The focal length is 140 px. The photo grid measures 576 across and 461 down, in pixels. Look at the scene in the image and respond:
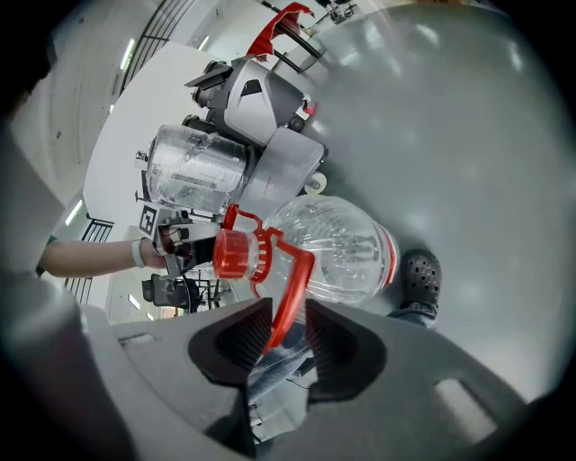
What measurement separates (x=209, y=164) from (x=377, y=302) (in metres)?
1.365

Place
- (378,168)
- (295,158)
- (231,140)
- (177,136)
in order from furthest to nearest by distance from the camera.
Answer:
1. (231,140)
2. (177,136)
3. (295,158)
4. (378,168)

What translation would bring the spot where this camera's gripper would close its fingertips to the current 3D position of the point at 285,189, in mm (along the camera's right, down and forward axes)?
(-13, -272, 546)

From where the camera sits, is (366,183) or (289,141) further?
(289,141)

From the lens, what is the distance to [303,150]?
59.1cm

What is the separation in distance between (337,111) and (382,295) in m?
1.078

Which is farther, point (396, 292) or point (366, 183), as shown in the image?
point (366, 183)

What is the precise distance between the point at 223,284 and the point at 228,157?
1643 millimetres

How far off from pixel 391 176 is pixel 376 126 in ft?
0.985

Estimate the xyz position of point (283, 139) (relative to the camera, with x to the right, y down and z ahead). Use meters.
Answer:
(-0.037, -0.604, 0.763)

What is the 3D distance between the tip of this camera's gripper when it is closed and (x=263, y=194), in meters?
0.805

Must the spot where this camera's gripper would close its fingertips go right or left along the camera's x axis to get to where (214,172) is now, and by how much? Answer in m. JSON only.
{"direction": "left", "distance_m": 0.615}

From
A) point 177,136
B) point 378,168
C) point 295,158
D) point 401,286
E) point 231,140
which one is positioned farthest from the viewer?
point 231,140

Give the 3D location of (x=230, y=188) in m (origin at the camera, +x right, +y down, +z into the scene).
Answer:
(-0.535, -0.412, 1.145)

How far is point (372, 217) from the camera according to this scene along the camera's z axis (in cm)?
50.3

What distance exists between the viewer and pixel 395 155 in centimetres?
43.8

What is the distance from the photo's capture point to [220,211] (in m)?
1.300

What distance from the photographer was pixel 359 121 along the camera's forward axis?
0.570 meters

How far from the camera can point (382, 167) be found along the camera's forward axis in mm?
484

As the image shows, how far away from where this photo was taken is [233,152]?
101.3cm

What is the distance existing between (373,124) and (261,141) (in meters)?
0.797

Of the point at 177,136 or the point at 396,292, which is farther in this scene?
the point at 177,136

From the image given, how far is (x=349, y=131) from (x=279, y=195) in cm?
54.8

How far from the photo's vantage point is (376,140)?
50.2 centimetres

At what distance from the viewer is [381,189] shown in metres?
0.485

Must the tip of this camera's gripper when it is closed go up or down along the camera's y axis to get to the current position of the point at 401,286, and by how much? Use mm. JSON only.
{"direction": "down", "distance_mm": 126}

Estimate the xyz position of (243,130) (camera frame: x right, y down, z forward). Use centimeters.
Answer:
(-33.7, -75.6, 82.0)
